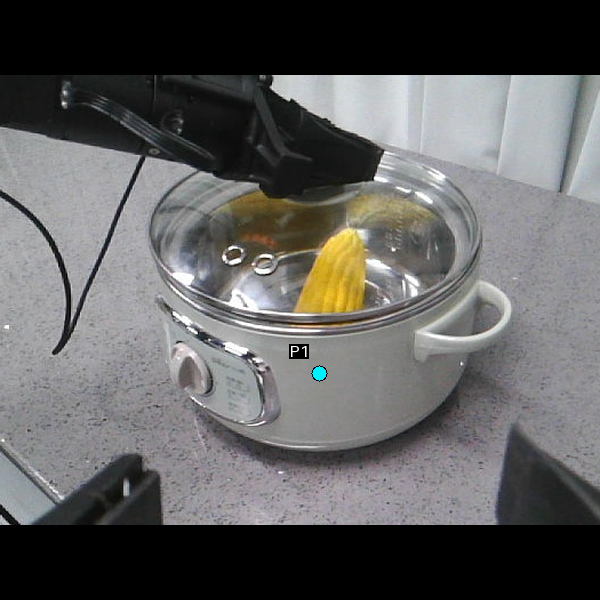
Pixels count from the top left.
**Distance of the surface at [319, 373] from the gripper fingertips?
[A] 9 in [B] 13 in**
[A] 9 in

